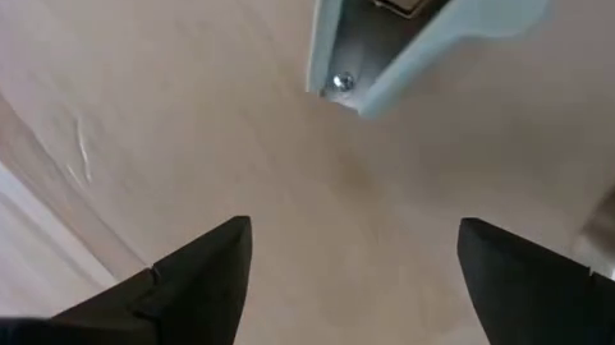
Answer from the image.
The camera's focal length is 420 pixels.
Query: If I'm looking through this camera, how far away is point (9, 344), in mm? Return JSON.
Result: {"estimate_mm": 36}
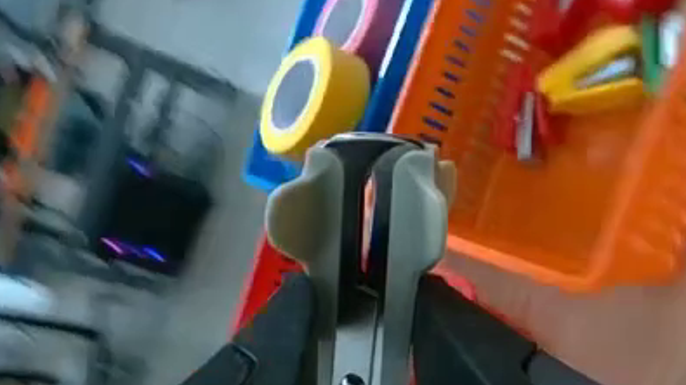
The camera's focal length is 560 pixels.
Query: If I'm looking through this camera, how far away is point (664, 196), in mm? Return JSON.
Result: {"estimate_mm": 169}
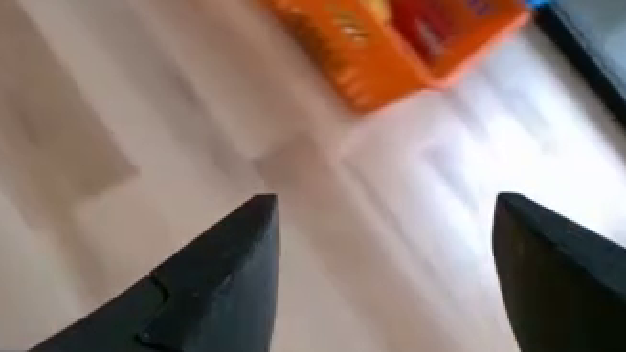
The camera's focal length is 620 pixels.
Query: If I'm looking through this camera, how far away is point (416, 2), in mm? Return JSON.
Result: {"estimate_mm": 349}
